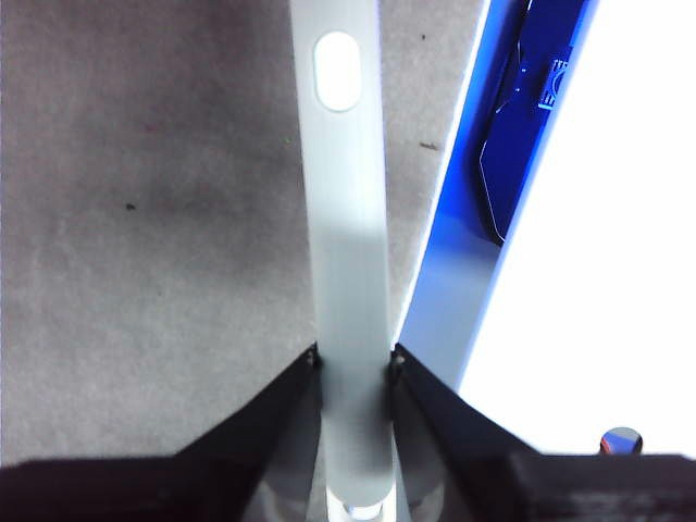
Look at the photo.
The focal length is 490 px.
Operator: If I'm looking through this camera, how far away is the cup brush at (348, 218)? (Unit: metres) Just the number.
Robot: 0.112
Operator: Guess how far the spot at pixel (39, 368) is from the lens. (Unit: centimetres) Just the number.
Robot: 29.9
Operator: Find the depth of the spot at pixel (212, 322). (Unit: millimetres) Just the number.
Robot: 272
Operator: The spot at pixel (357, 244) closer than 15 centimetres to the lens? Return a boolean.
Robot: true
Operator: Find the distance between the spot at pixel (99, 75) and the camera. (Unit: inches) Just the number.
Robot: 9.8
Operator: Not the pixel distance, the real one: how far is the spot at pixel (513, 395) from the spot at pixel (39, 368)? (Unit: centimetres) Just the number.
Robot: 27.5
